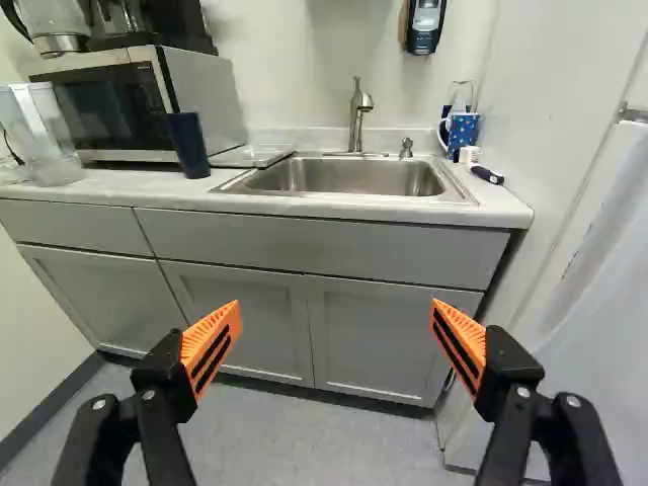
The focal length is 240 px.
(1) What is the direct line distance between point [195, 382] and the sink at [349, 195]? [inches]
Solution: 19.1 in
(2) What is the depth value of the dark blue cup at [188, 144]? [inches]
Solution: 25.0 in
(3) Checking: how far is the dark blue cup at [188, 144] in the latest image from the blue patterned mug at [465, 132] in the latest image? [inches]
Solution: 32.9 in
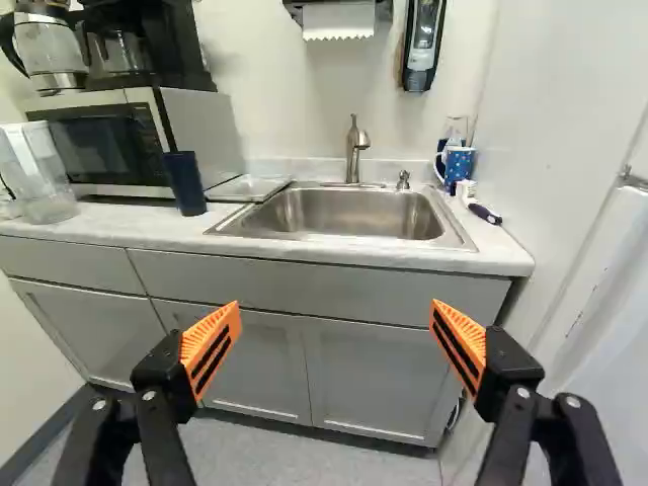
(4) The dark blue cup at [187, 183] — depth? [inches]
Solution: 25.1 in
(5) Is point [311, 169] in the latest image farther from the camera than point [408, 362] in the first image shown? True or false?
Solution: True
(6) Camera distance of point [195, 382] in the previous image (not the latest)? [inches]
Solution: 4.9 in
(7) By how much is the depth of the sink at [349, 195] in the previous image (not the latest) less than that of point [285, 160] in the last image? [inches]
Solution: 18.4 in
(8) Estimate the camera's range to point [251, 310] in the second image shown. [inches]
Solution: 25.2 in
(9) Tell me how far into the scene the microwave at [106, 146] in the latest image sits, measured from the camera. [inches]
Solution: 28.1 in
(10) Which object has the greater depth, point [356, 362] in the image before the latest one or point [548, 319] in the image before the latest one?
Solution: Point [356, 362] in the image before the latest one
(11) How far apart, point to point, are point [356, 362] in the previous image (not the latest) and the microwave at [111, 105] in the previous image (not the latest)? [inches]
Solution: 43.8 in
